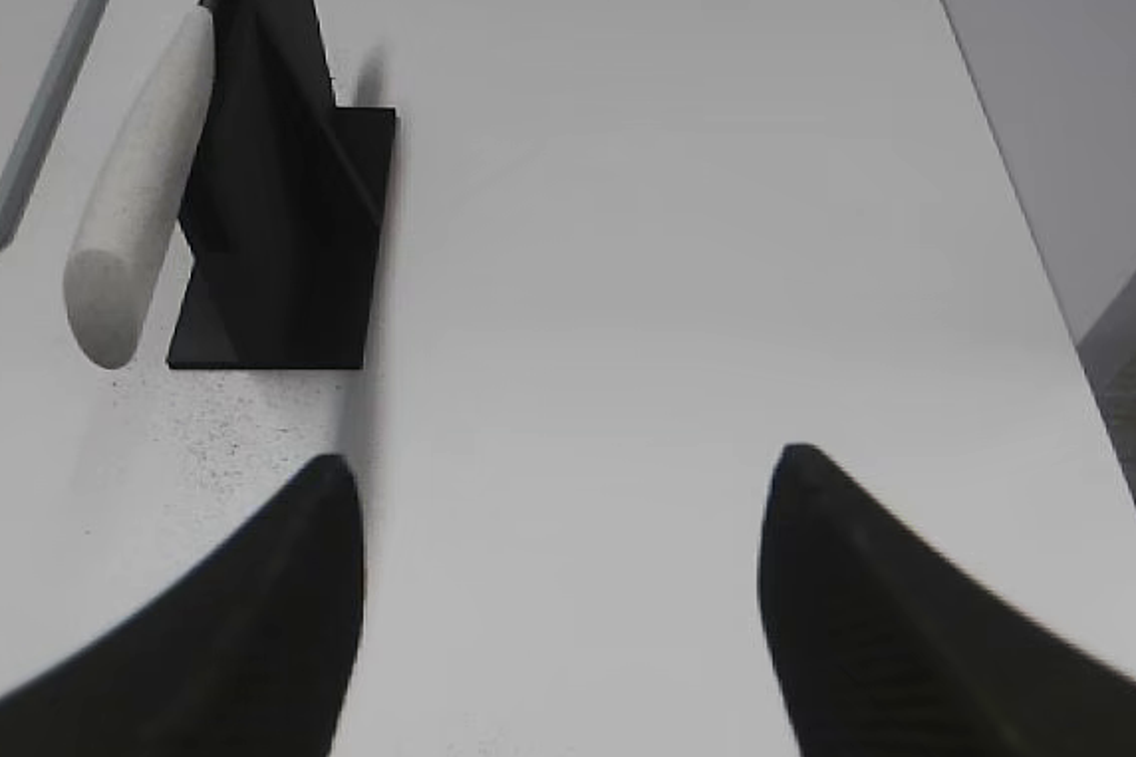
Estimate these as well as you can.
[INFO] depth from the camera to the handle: 25.2 centimeters.
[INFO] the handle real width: 2.2 centimeters.
